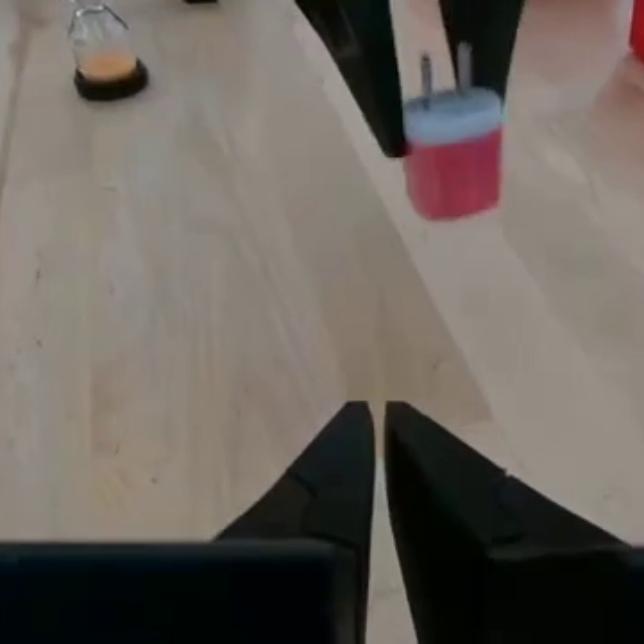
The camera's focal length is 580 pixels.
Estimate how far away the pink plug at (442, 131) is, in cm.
17.7
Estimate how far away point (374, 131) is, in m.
0.190
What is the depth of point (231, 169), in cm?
30.8
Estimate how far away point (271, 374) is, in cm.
21.9
